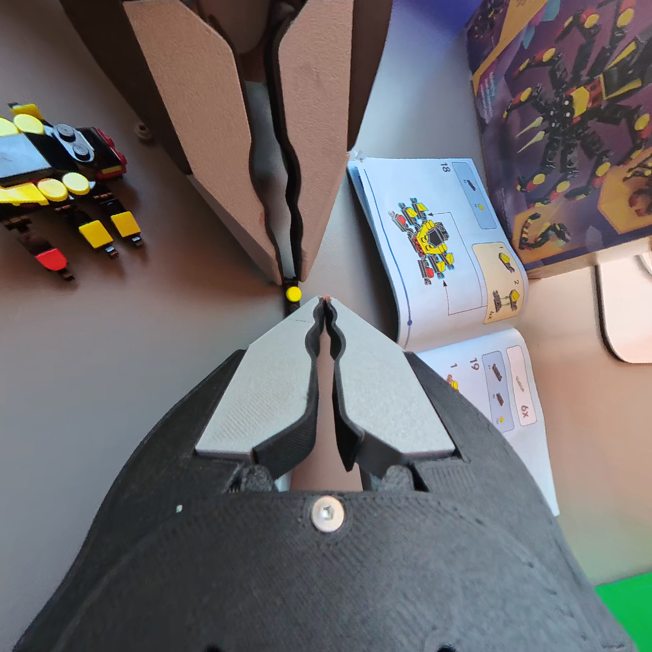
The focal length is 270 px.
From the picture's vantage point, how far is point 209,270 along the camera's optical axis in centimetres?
14.2

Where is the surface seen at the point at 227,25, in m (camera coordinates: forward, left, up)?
(0.097, 0.035, 0.106)

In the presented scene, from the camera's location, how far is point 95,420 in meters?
0.121

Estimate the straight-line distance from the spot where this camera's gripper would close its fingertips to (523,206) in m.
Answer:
0.147

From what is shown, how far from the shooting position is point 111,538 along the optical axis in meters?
0.050

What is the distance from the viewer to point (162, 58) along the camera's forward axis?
0.258 ft

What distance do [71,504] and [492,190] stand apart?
0.300 meters

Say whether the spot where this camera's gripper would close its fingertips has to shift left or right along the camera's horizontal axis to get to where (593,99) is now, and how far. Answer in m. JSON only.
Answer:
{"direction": "right", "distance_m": 0.138}

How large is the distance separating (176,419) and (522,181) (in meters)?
0.230

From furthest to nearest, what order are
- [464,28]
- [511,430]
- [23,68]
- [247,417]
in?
[464,28]
[511,430]
[23,68]
[247,417]

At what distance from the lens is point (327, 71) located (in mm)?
91

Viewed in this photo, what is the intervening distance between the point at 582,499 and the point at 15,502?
0.331 m

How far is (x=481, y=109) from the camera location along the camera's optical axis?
7.95 inches

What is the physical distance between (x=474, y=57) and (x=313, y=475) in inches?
12.19

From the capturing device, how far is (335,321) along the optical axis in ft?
0.372

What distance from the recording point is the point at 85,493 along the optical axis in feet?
0.386

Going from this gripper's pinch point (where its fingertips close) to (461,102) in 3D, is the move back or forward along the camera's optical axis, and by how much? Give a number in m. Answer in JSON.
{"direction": "forward", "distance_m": 0.051}

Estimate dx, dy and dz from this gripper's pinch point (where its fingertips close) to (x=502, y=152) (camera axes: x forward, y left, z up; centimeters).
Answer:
(3.6, -12.3, 10.6)

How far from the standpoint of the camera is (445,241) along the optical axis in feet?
0.554

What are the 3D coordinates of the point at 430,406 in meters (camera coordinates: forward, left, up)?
(0.076, -0.029, -0.022)

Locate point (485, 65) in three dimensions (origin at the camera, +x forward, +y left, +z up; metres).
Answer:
(0.196, -0.114, 0.187)

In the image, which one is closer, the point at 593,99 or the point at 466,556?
the point at 466,556

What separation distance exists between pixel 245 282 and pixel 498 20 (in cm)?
24.5

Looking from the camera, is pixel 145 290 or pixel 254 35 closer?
pixel 254 35

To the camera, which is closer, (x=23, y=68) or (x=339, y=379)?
(x=339, y=379)

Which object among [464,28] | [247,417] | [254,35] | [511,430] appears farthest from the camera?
[464,28]

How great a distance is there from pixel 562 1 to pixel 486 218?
0.366 feet
